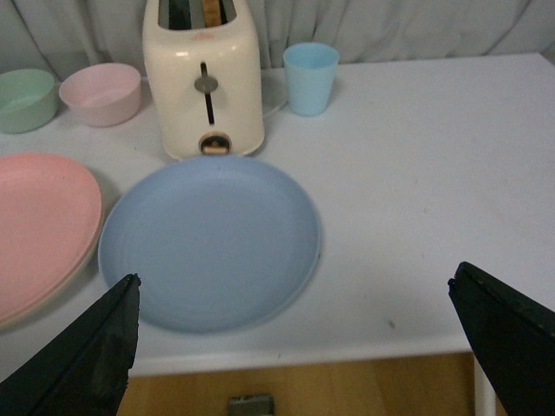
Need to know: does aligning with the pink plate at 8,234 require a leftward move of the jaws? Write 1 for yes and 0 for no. 1
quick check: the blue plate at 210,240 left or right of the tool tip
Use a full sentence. Horizontally, the blue plate at 210,240 is offset from the gripper to the left.
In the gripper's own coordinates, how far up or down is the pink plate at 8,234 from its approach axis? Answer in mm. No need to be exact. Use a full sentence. The TCP, moving up or down in gripper coordinates to center on the pink plate at 8,234, needs to go 187mm down.
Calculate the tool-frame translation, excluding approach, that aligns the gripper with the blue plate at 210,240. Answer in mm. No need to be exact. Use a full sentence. To center the blue plate at 210,240 on the tool axis, the gripper moves 50mm left and 184mm down.
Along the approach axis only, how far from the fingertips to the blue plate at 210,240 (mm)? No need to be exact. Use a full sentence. Depth-wise, along the approach, the blue plate at 210,240 lies in front of the fingers by 255mm.
